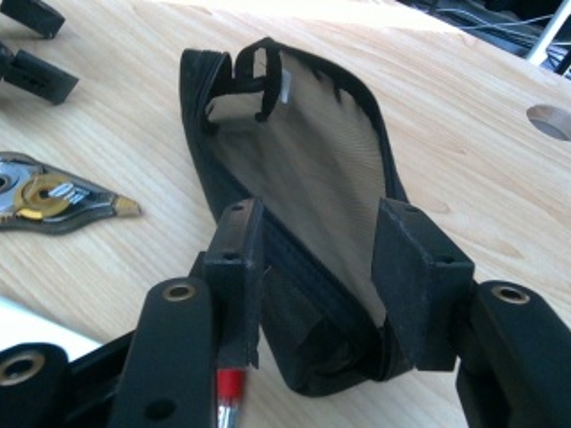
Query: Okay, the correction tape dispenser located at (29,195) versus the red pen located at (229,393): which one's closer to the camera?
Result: Looks like the red pen.
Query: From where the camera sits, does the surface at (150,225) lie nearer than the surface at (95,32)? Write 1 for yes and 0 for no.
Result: 1
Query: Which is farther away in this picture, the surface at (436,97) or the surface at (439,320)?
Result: The surface at (436,97) sits farther back.
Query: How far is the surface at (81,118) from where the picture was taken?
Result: 27.2 cm from the camera.
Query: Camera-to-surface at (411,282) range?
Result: That's 8.3 cm.
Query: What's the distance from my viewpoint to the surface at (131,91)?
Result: I'd estimate 29.6 cm.
